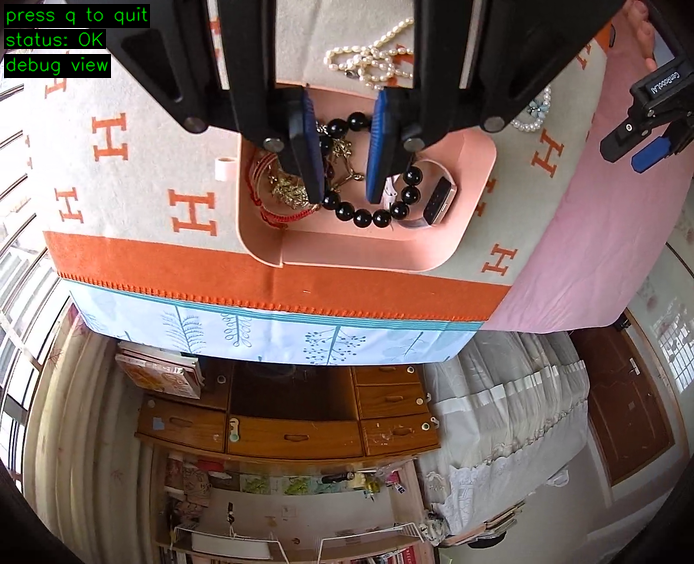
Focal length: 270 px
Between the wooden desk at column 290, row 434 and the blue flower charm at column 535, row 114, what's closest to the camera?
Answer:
the blue flower charm
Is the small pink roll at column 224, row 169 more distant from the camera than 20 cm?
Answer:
no
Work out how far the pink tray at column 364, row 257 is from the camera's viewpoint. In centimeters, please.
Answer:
22.2 cm
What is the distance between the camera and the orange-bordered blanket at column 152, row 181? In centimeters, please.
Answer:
17.9 cm
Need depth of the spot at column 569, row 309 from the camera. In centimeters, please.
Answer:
69.1 cm
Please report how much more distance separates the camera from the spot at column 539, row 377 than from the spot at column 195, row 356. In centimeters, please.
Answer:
44.5 cm
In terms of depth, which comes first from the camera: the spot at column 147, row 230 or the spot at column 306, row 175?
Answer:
the spot at column 306, row 175
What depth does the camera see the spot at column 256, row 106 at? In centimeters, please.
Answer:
5.8 cm
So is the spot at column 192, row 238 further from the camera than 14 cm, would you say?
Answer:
yes
